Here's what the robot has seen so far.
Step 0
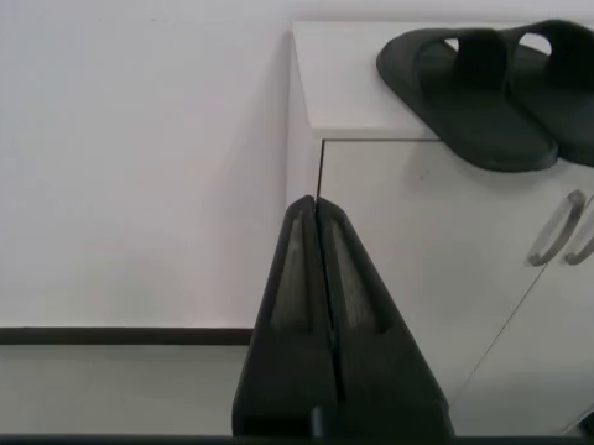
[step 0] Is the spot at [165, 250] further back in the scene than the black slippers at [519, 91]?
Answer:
Yes.
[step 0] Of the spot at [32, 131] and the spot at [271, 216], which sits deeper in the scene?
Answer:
The spot at [271, 216].
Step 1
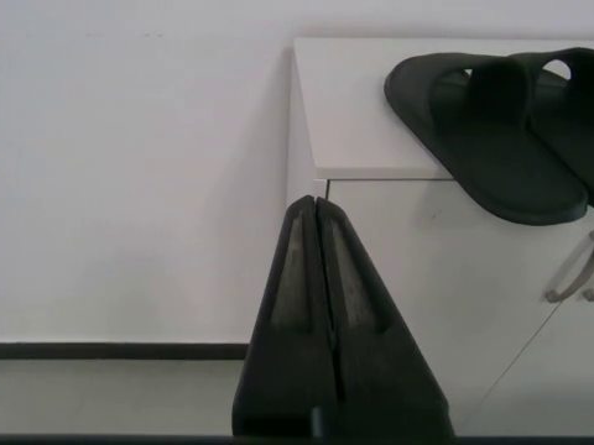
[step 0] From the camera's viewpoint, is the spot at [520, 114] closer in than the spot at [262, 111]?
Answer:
Yes.
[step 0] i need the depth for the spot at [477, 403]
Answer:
Approx. 41.5cm.
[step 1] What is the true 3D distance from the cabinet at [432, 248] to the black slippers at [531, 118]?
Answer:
Approx. 7.4cm.
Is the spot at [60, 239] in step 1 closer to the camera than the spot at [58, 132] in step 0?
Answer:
No.
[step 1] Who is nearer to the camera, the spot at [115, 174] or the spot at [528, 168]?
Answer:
The spot at [528, 168].
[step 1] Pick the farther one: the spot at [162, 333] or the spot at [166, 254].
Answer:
The spot at [162, 333].
